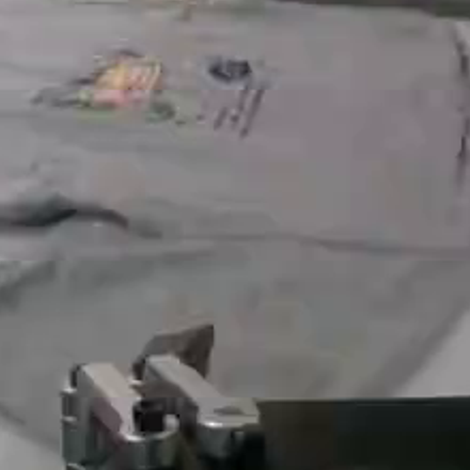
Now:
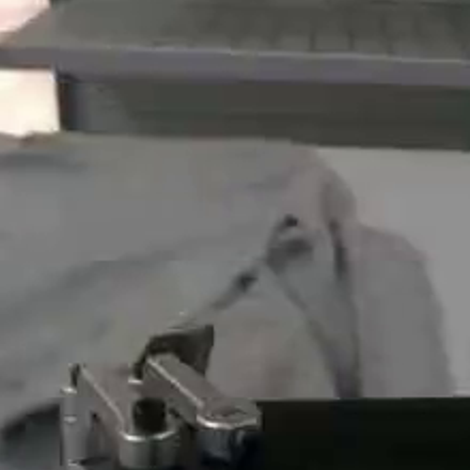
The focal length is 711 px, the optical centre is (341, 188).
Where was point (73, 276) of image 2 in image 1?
[302, 63]
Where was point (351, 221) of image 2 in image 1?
[462, 53]
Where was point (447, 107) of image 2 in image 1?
out of view
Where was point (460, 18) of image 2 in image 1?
out of view
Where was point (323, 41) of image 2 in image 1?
out of view
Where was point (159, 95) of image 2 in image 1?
hidden
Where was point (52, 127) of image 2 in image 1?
hidden
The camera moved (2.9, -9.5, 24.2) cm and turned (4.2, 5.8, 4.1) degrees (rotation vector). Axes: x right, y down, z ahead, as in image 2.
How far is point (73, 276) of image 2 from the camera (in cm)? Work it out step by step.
Same point in image 1: (302, 63)
Lens distortion: small
Corrected for the turn = (302, 63) rotated by (-4.2, -5.8, -4.1) degrees = (223, 121)
Disparity in y = 121 − 276 = -155 px
Pixels from centre = 121 − 188 = -67 px
Depth = (focal length × move down − pixels from centre × move ahead) ÷ disparity = (711 × (-9.5) − (-67) × 24.2) ÷ (-155) = (-6754.5 − (-1621.4)) ÷ (-155) = -5133.1 ÷ (-155) = 33.1 cm
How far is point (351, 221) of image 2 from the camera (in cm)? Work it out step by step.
Same point in image 1: (462, 53)
Lens distortion: small
Corrected for the turn = (462, 53) rotated by (-4.2, -5.8, -4.1) degrees = (380, 102)
Disparity in y = 102 − 221 = -119 px
Pixels from centre = 102 − 188 = -86 px
Depth = (focal length × move down − pixels from centre × move ahead) ÷ disparity = (711 × (-9.5) − (-86) × 24.2) ÷ (-119) = (-6754.5 − (-2081.2)) ÷ (-119) = -4673.3 ÷ (-119) = 39.3 cm
